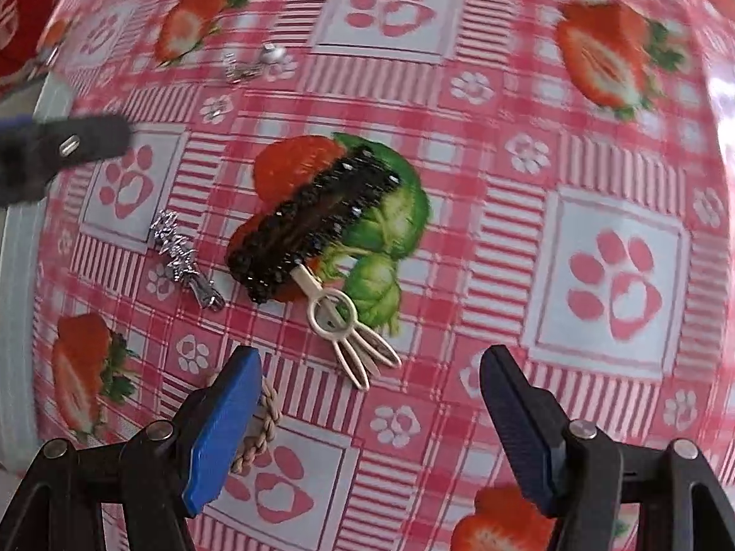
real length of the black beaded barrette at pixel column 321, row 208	7.9 centimetres
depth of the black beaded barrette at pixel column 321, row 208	15.7 centimetres
